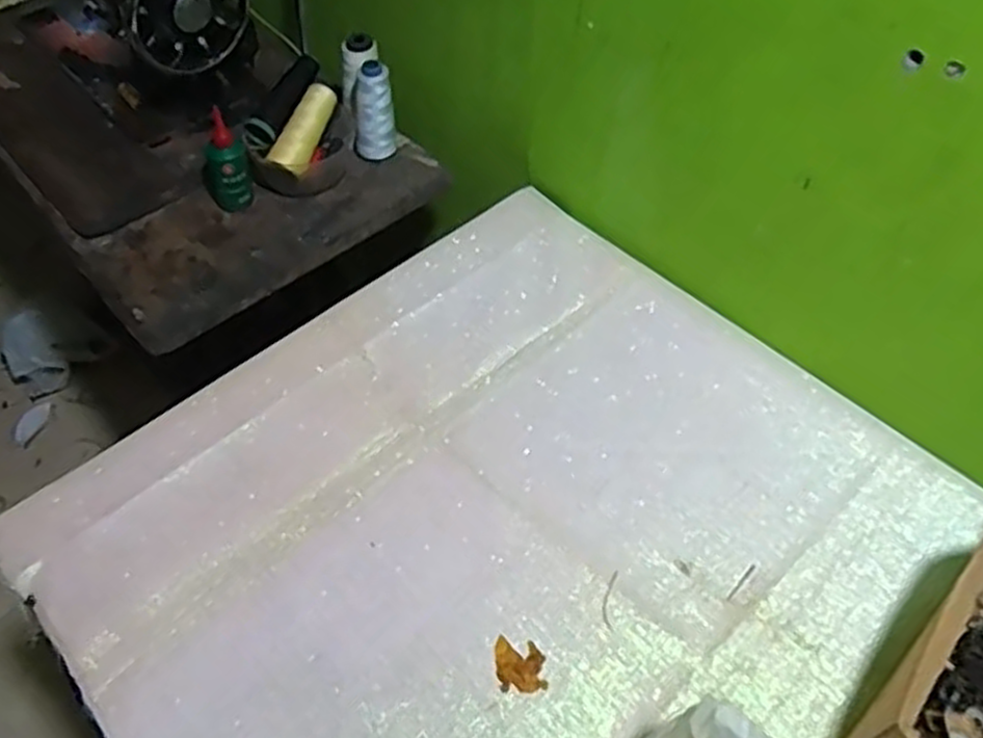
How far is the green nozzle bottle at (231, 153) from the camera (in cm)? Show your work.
Endpoints: (213, 106), (235, 212)
Real size ≈ 11.4 cm
Size in pixels = sqrt((235 - 213)^2 + (212 - 106)^2) = 108 px
Focal length ≈ 810 px
Depth = focal length * real size / size in pixels = 810 * 11.4 / 108 = 85.5 cm
